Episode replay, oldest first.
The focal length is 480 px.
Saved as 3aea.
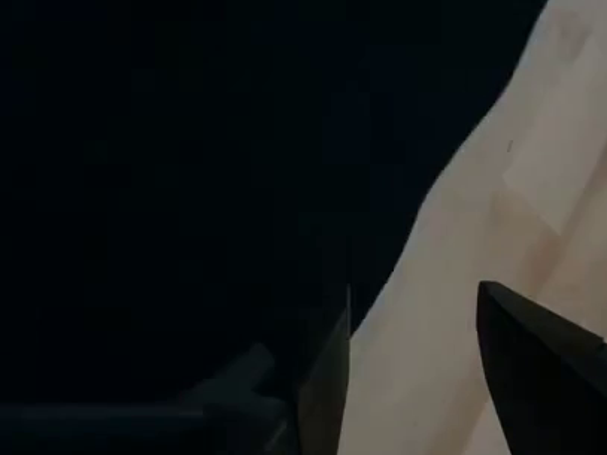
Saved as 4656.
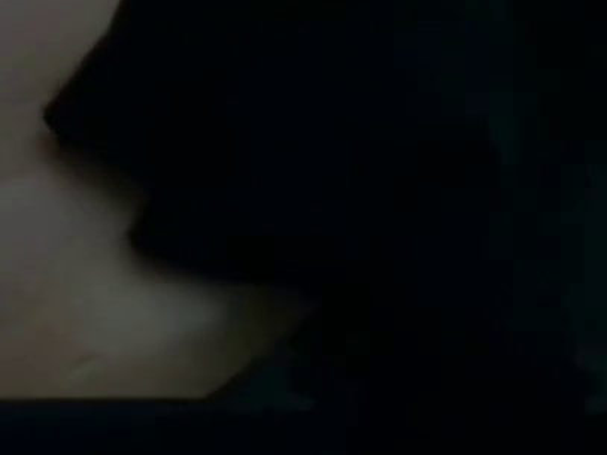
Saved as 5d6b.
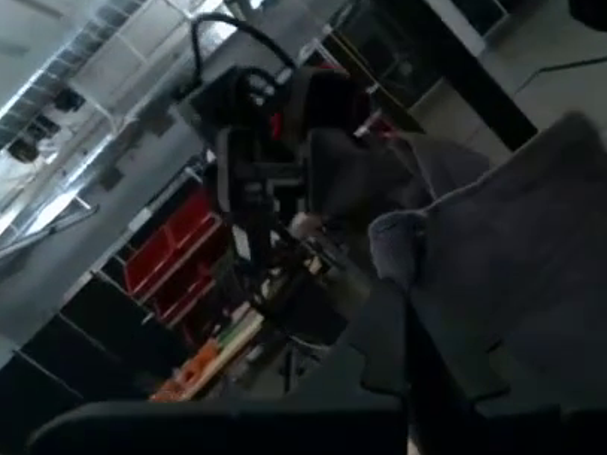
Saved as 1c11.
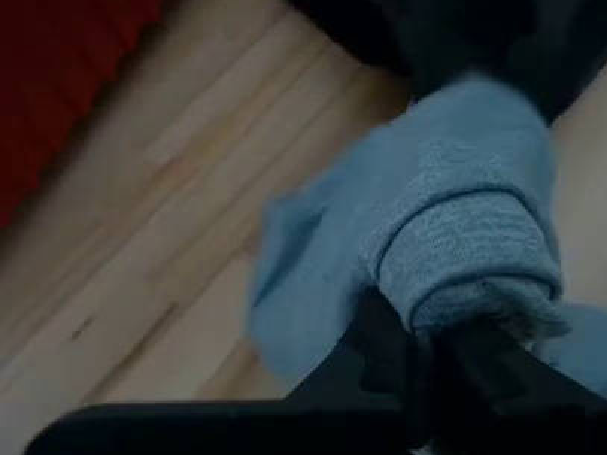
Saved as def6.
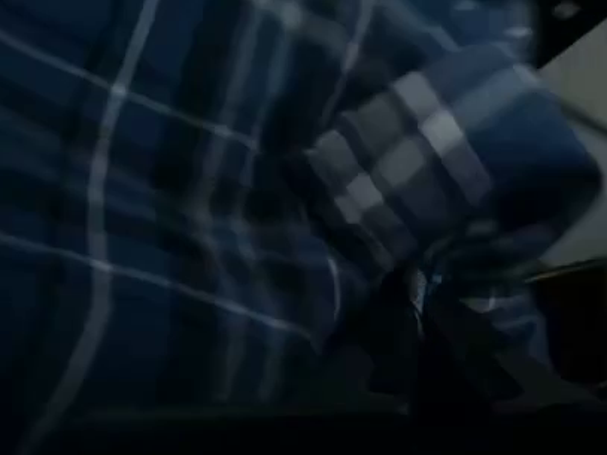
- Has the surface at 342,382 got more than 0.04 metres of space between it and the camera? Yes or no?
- Yes.
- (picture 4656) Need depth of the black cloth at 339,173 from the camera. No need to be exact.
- 0.13 metres.
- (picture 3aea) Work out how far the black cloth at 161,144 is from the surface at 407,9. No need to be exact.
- 0.13 metres.
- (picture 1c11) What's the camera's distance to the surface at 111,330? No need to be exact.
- 0.34 metres.
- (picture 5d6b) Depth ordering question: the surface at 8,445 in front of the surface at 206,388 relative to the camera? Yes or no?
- No.
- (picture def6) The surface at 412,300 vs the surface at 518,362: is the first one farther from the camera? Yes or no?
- Yes.
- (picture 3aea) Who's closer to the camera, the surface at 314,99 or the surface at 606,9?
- The surface at 314,99.
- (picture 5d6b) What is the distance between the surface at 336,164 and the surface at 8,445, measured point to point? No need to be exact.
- 4.85 metres.
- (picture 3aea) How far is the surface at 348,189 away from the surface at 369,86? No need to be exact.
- 0.05 metres.
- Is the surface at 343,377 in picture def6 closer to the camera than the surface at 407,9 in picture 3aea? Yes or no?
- Yes.
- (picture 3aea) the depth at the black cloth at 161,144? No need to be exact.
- 0.19 metres.
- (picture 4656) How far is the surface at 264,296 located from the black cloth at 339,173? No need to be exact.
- 0.04 metres.
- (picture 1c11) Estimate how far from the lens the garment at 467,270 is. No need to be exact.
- 0.08 metres.
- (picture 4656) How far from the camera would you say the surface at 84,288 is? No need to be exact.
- 0.09 metres.
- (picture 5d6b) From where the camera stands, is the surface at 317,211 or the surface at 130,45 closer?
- The surface at 317,211.
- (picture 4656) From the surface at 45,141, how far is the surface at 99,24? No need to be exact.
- 0.03 metres.
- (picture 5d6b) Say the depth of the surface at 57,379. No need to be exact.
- 4.22 metres.
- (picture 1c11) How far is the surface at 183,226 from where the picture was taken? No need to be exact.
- 0.37 metres.
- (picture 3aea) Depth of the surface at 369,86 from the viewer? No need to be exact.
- 0.21 metres.
